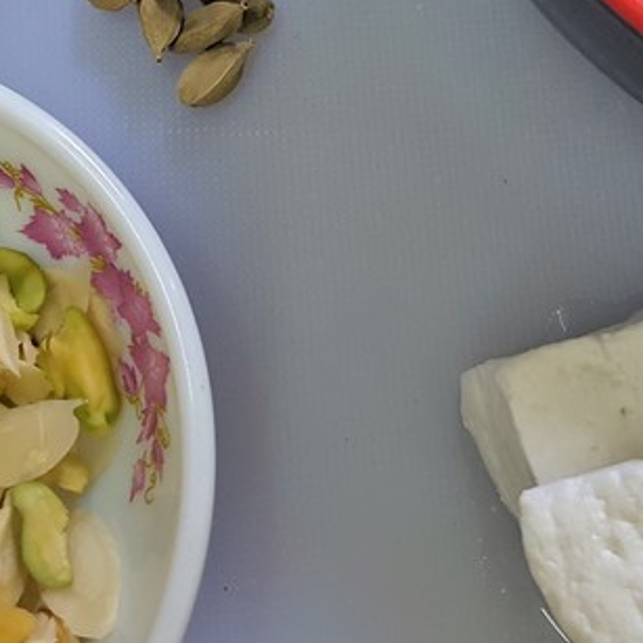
the white paneer cube seen at column 621, row 386 z-depth = 12.3in.
pixel column 503, row 405 depth estimate = 12.3in.
the sliced pistachio seen at column 82, row 369 depth value = 12.5in.
pixel column 225, row 346 camera depth = 13.0in.
distance camera to pixel column 466, row 405 = 12.7in.
camera depth of pixel column 170, row 7 = 13.2in.
the white paneer cube seen at column 621, row 386 distance from pixel column 503, row 405 = 0.7in.
